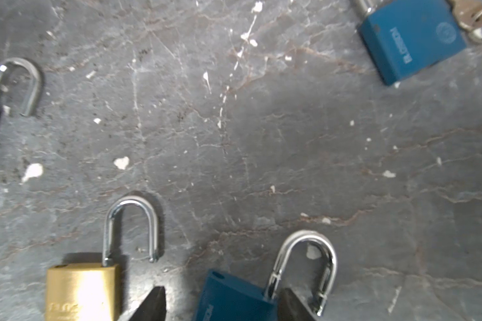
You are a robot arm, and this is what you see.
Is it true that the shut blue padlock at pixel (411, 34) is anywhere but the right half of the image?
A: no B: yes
A: no
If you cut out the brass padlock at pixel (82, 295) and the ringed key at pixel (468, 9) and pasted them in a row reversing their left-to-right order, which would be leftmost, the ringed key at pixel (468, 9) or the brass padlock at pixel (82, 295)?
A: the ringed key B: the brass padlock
A: the ringed key
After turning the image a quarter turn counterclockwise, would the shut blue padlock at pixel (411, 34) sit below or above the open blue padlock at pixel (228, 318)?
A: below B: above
B: above
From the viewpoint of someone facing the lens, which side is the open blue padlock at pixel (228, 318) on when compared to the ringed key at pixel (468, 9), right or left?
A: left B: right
B: right
